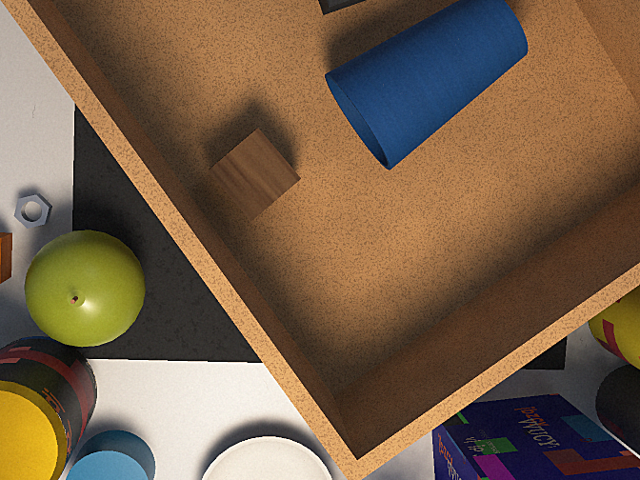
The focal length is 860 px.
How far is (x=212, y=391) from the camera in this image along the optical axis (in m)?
0.575

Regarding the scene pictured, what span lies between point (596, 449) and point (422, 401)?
0.107m

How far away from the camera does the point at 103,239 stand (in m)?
0.514

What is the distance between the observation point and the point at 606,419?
0.582 meters

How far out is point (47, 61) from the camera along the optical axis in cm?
42.5

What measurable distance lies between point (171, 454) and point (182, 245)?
19.8 centimetres

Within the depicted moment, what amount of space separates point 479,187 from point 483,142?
0.030 m

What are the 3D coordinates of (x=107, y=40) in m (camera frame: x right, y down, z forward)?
(-0.133, -0.124, 0.539)

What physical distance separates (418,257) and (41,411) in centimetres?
25.6

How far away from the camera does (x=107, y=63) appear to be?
541 mm

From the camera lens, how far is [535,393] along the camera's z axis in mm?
597

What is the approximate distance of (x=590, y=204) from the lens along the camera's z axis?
1.908 feet

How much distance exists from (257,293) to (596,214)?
0.233 metres

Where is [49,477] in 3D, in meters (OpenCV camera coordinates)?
(-0.144, 0.126, 0.460)

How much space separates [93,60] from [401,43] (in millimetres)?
191

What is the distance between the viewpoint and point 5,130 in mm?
543

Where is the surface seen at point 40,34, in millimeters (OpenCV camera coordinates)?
(-137, -100, 423)

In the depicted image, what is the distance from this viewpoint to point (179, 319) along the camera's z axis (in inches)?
22.33
